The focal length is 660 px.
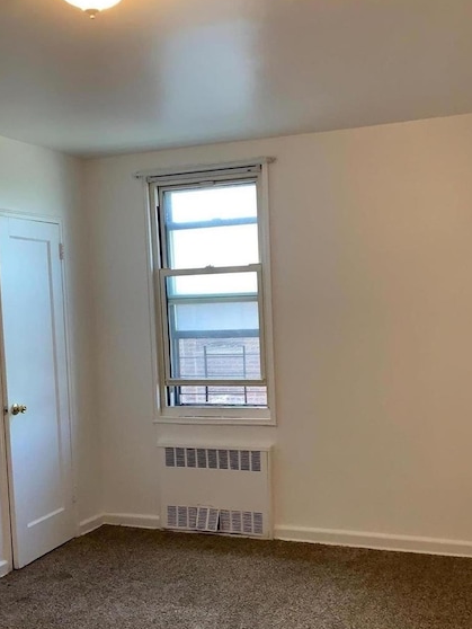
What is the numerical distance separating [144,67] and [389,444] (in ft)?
8.55

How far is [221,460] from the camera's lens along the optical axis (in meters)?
4.55

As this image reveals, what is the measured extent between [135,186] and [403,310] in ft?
6.82

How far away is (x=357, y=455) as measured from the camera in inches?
166

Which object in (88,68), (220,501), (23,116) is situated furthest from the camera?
(220,501)

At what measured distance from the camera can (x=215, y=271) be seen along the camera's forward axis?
461 centimetres

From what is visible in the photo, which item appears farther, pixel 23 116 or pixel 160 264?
pixel 160 264

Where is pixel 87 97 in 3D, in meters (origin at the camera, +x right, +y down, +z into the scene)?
(-0.74, -1.08, 3.46)

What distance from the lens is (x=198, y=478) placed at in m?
4.61

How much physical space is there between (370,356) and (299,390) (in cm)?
53

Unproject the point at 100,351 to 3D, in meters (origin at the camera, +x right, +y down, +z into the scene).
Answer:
(-1.00, 0.28, 4.96)

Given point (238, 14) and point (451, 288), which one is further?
point (451, 288)

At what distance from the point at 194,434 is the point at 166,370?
505mm

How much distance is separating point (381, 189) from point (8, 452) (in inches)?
111

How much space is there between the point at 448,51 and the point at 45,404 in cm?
317

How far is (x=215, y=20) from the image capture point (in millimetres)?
2568

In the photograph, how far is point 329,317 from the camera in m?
4.29

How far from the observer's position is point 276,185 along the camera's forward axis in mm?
4413

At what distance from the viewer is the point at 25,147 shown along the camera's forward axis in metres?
4.40

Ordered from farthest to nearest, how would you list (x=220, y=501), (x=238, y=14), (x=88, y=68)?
1. (x=220, y=501)
2. (x=88, y=68)
3. (x=238, y=14)

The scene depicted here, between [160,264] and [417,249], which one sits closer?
[417,249]

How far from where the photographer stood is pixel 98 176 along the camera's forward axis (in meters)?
4.93

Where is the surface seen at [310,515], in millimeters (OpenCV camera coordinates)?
(501, 1355, 4362)
